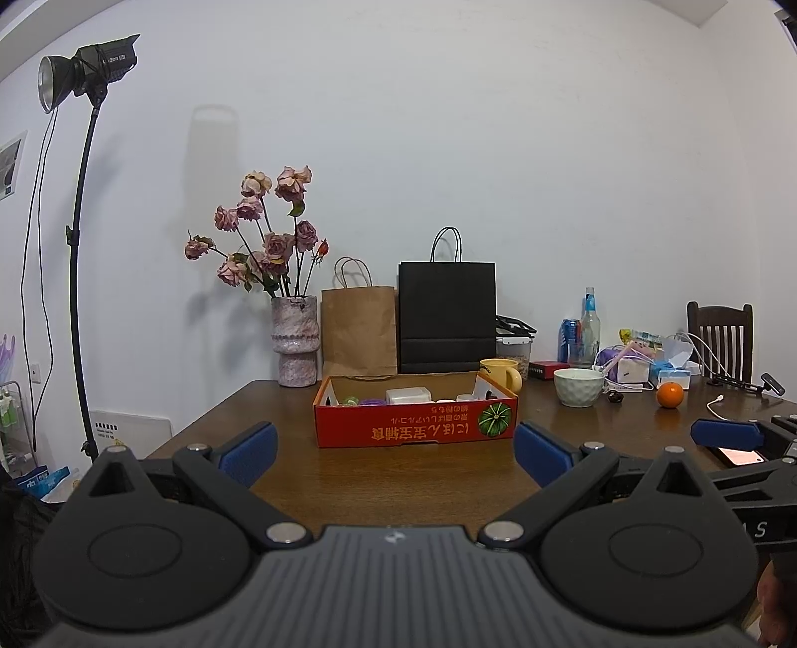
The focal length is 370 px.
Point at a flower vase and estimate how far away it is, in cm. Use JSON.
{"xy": [297, 336], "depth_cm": 93.7}
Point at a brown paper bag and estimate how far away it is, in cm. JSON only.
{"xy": [358, 318], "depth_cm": 100.0}
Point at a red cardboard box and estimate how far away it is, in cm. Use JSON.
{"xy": [491, 417], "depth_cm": 57.4}
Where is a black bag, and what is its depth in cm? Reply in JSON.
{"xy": [447, 302], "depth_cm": 95.4}
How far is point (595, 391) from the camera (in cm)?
70.3
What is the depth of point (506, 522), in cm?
6.3
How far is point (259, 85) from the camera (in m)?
0.977
